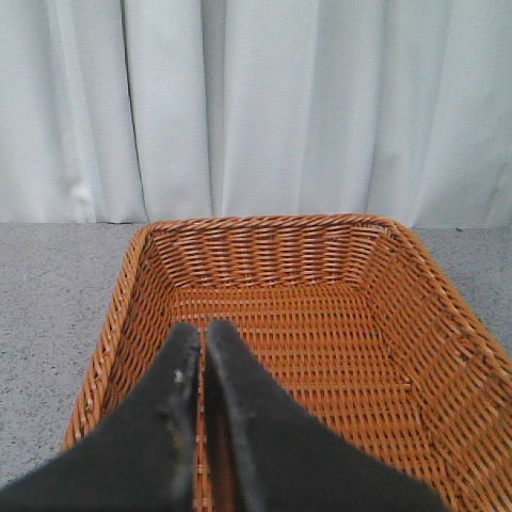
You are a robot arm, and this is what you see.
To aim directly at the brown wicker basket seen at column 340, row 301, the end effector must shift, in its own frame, down.
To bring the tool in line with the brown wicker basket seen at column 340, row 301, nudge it right.
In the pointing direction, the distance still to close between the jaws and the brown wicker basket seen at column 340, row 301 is 12 in.
